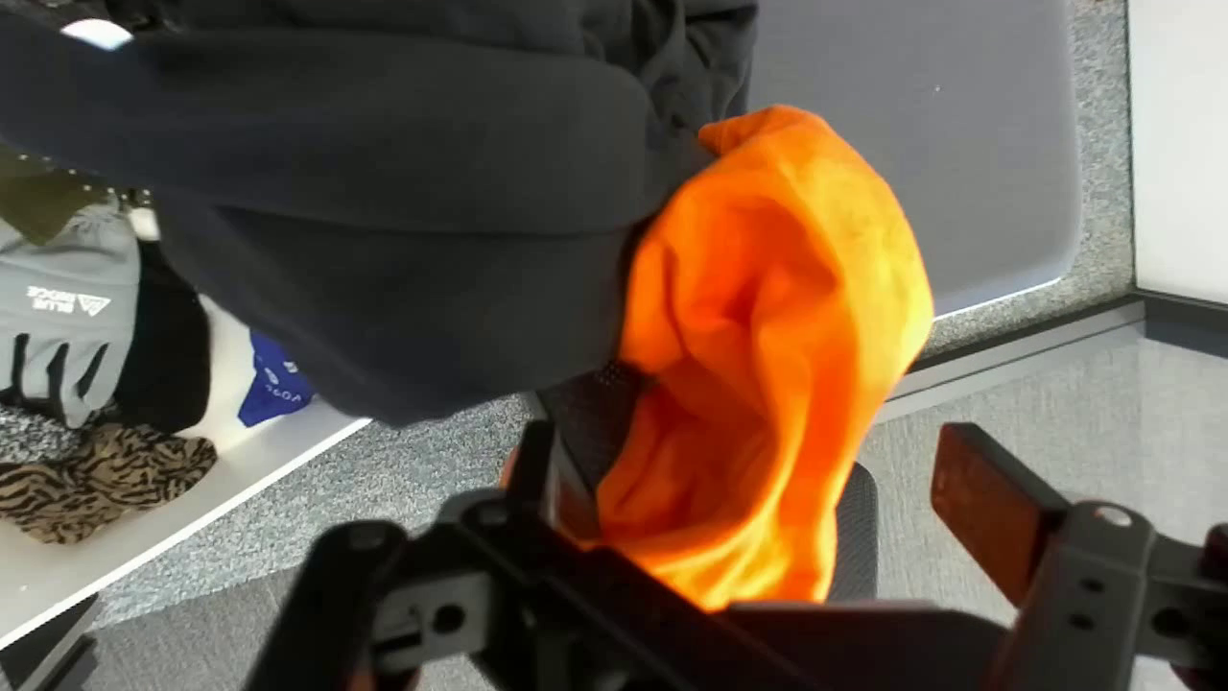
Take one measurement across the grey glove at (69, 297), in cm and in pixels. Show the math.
Actual span ~ 16.4 cm
Endpoints: (69, 220), (69, 426)
Span in pixels = 426 - 220 = 206 px
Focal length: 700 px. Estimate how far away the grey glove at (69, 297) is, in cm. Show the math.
Distance = focal length * actual span / span in pixels = 700 * 16.4 / 206 = 55.7 cm
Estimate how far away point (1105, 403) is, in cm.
165.6
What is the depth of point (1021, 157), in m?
0.64
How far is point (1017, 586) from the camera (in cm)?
13.1
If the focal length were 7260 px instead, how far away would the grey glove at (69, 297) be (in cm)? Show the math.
Distance = focal length * actual span / span in pixels = 7260 * 16.4 / 206 = 578.0 cm
